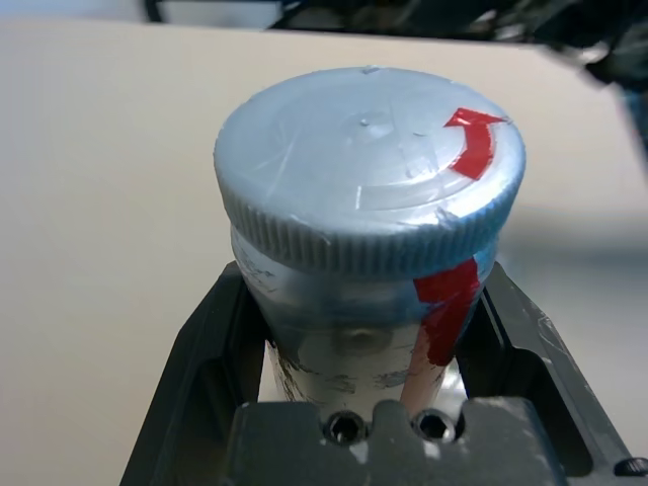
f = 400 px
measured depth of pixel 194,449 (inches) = 2.9
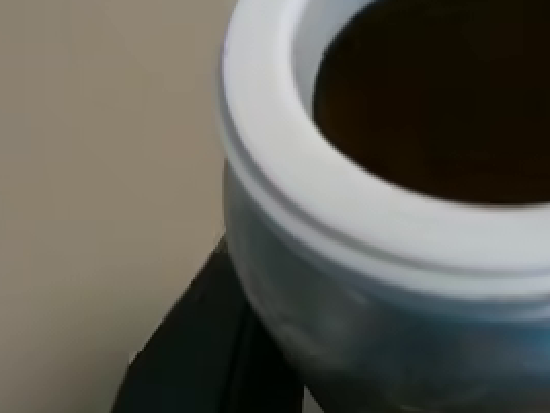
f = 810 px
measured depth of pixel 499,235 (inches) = 2.4
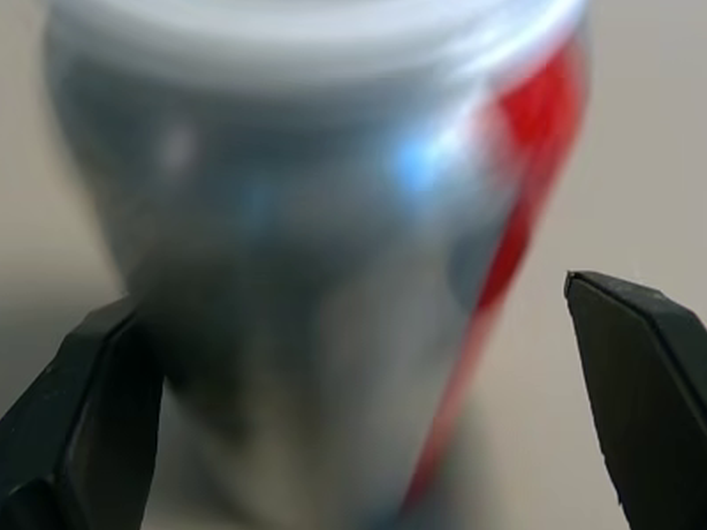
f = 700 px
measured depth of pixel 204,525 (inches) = 5.8
